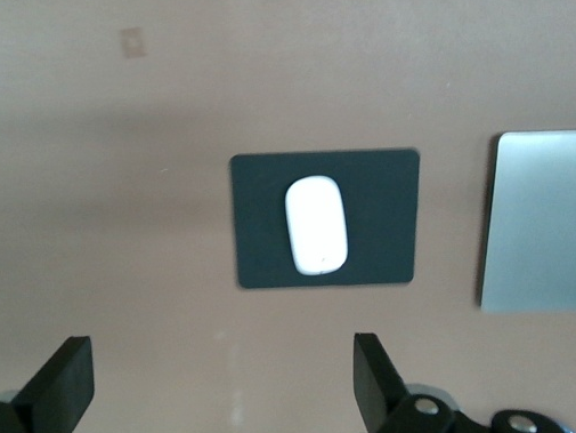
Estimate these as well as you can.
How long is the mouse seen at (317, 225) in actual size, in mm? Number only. 115
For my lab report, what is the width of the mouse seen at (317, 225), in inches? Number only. 2.6
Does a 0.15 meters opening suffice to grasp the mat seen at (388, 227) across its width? nope
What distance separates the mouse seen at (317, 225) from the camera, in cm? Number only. 49.4
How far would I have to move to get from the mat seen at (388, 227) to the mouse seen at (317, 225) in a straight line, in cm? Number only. 8.4
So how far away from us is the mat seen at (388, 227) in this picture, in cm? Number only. 50.6
